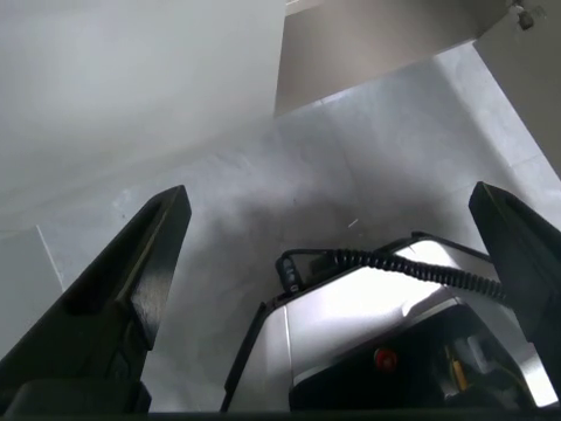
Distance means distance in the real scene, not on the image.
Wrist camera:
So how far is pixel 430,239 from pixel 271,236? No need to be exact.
Approx. 30 cm
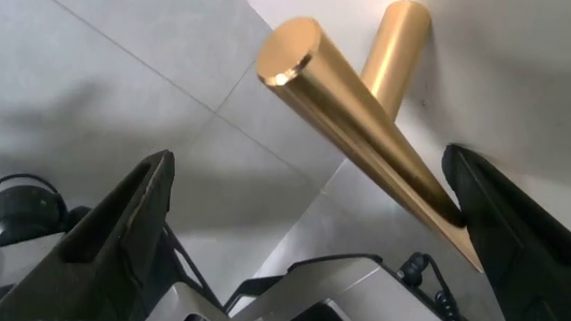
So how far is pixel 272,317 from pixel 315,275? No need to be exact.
Approx. 12 cm
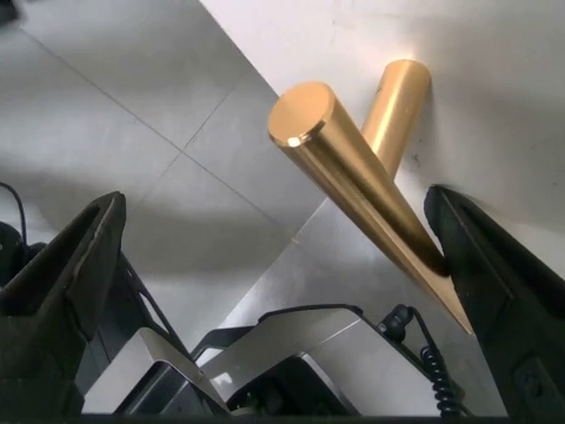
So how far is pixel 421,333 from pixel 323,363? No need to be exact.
Approx. 19 cm
